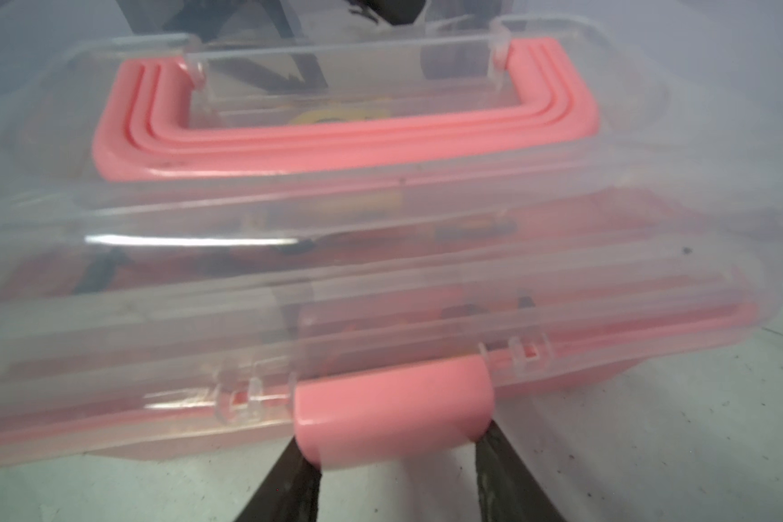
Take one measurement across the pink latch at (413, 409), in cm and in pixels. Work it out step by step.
Physical size ≈ 4.9 cm
Opposite edges: (294, 428), (494, 397)
Size in pixels = sqrt((494 - 294)^2 + (428 - 397)^2) = 202 px
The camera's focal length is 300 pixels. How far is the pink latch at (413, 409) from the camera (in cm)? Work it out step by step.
Distance from the camera = focal length * physical size / size in pixels = 300 * 4.9 / 202 = 7.3 cm
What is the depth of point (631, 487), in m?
0.136
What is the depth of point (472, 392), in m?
0.074
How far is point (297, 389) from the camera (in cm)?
7.4
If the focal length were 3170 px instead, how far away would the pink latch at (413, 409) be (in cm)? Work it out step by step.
Distance from the camera = focal length * physical size / size in pixels = 3170 * 4.9 / 202 = 76.9 cm
